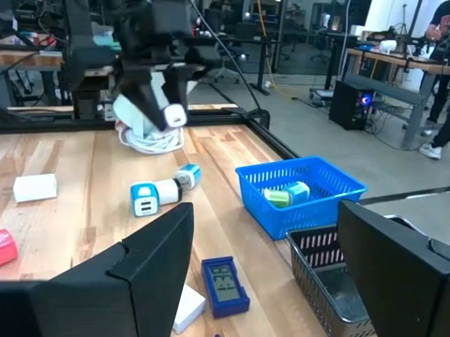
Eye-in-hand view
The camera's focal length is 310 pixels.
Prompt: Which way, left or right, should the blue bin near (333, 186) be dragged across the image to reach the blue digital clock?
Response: left

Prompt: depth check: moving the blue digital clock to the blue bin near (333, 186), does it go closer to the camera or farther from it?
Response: farther

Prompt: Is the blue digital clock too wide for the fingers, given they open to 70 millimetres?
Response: no

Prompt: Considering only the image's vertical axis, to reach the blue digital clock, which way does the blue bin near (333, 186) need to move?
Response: down

